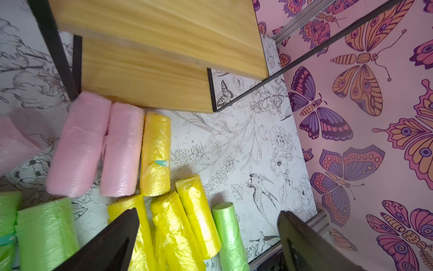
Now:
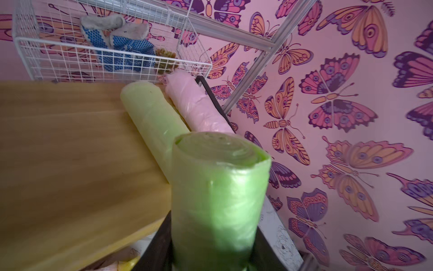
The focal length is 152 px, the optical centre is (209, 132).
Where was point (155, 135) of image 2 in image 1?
out of view
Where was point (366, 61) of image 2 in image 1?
out of view
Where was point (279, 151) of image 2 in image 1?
[339, 95]
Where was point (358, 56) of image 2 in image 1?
out of view
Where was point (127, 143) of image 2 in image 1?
out of view
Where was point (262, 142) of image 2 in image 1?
[319, 83]
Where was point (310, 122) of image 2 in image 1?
[412, 59]
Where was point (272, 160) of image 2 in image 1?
[322, 105]
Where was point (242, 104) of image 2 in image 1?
[310, 30]
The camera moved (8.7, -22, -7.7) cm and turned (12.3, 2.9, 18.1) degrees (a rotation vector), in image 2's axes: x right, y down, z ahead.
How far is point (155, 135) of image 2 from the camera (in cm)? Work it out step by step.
Match in image 1: out of view, so can't triangulate
Depth by eye ≈ 17.5 cm
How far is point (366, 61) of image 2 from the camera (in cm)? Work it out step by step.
Match in image 1: out of view, so can't triangulate
Depth by eye ≈ 43.7 cm
